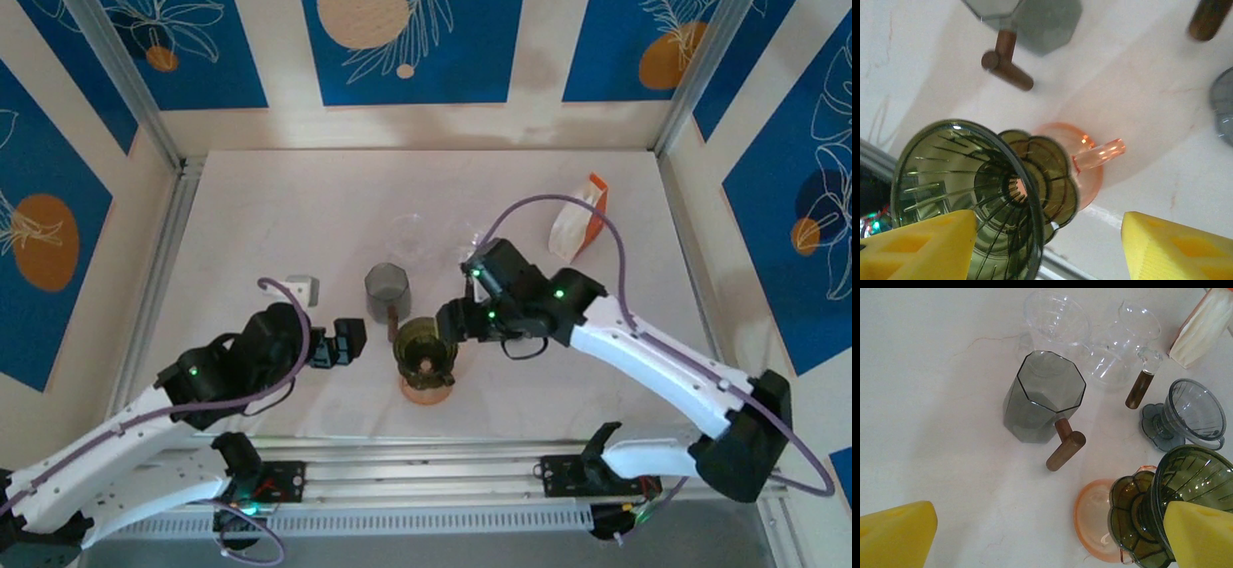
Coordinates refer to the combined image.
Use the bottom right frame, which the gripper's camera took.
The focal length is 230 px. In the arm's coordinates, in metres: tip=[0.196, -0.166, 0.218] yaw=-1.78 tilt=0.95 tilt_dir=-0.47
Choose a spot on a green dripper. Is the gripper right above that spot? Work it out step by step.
Green dripper: at (1178, 486)
Where the gripper would land: (992, 530)
Offset right in the image ~ 0.158 m
Offset up in the image ~ 0.036 m
Image right, in the arm's axes = (cos(yaw), sin(yaw)) = (cos(-1.78), sin(-1.78)) = (-0.208, -0.978)
Image up, in the arm's axes = (-sin(yaw), cos(yaw)) = (0.978, -0.208)
Move = offset right * image right + offset up * image up = 0.158 * (-0.208, -0.978) + 0.036 * (0.978, -0.208) = (0.002, -0.162) m
Target = tip + move = (0.196, -0.166) + (0.002, -0.162) = (0.198, -0.328) m
Distance to move = sqrt(0.002**2 + (-0.162)**2) = 0.162 m
Lined up (within 0.02 m)? 0.162 >= 0.02, so no
